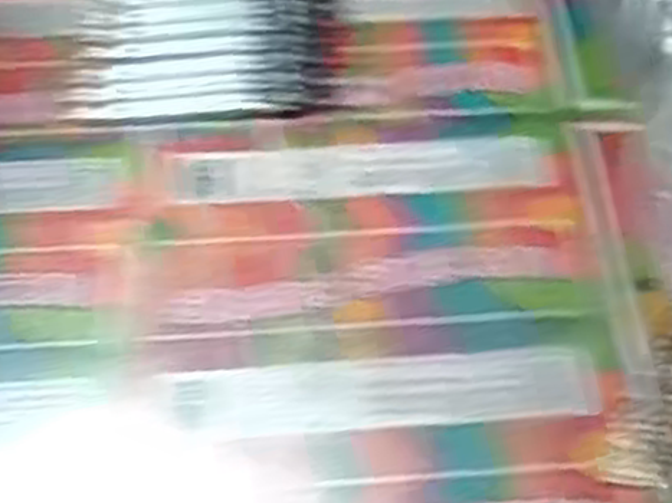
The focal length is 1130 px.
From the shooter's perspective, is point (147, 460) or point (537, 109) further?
point (537, 109)

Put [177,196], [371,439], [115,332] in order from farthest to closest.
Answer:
1. [177,196]
2. [115,332]
3. [371,439]

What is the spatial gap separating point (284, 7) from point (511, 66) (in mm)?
111

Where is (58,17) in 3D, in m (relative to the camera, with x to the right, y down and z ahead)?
(-0.127, -0.108, 0.542)

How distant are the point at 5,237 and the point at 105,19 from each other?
0.13 m

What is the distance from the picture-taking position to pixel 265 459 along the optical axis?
15.01 inches

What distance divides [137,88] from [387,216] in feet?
0.42

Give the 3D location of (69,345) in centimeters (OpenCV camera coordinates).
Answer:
(-9.5, 3.4, 42.0)

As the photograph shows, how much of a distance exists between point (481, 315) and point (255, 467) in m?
0.10

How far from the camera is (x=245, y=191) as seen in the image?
46.6cm

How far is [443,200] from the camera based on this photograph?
0.46 m

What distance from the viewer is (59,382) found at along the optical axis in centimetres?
40.9

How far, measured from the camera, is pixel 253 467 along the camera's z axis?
14.96 inches

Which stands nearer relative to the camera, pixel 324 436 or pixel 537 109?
pixel 324 436

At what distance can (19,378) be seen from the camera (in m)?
0.41

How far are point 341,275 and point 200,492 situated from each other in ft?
0.34

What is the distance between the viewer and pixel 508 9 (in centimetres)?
54.3

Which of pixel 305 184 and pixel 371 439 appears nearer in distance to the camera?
pixel 371 439

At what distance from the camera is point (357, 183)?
465mm

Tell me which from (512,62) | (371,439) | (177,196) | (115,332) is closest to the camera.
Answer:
(371,439)

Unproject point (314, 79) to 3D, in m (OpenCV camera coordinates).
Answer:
(-0.009, -0.076, 0.504)

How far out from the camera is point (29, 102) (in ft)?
1.65

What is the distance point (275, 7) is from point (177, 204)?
0.417 ft
